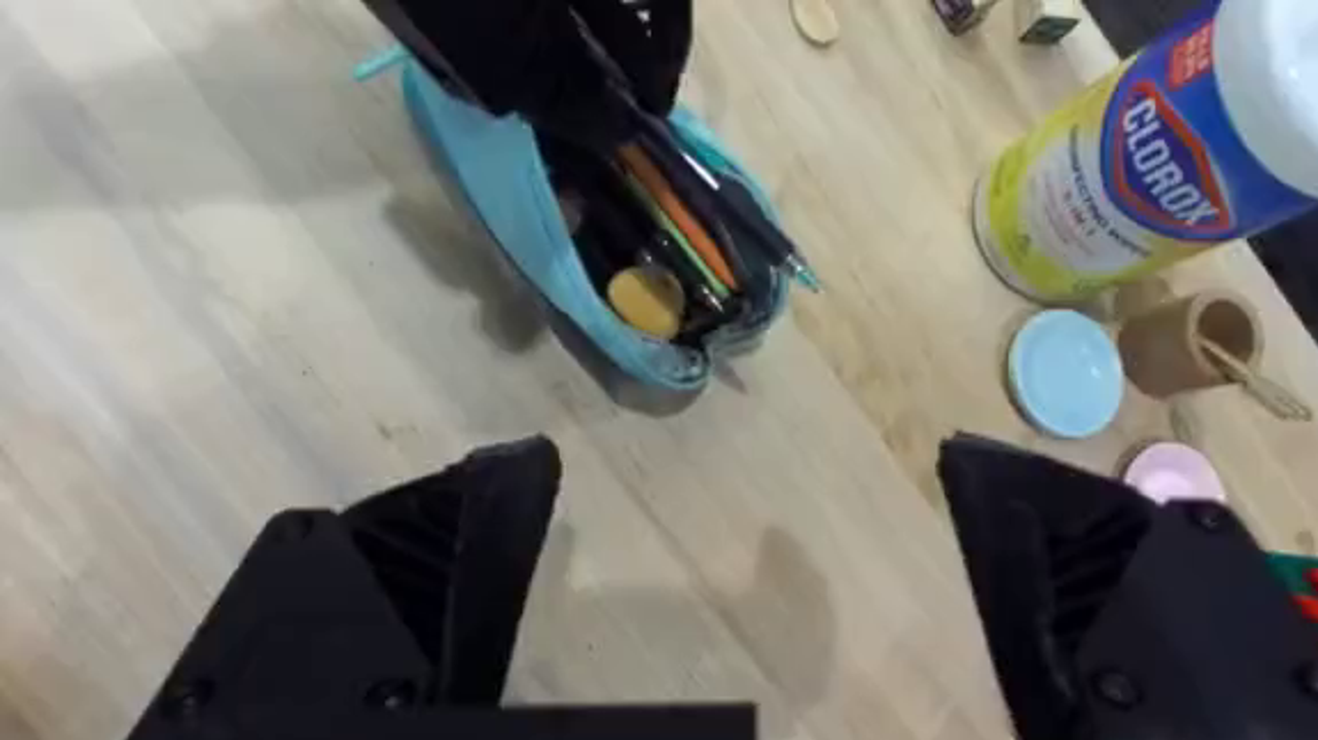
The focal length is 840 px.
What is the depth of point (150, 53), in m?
0.403
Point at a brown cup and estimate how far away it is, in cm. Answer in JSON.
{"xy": [1170, 365], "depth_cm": 51.4}
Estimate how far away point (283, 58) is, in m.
0.420
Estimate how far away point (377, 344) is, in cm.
41.5
